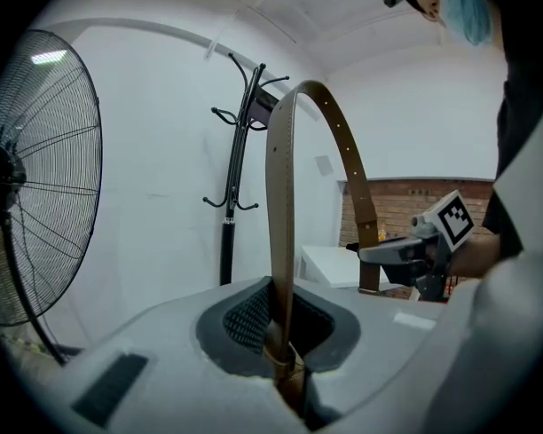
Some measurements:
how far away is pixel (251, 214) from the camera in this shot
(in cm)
89.1
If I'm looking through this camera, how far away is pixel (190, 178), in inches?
24.6
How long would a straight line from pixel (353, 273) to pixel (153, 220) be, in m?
1.025
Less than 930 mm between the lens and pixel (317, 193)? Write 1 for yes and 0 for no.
0
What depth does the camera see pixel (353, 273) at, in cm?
59.4
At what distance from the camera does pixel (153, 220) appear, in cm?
52.9
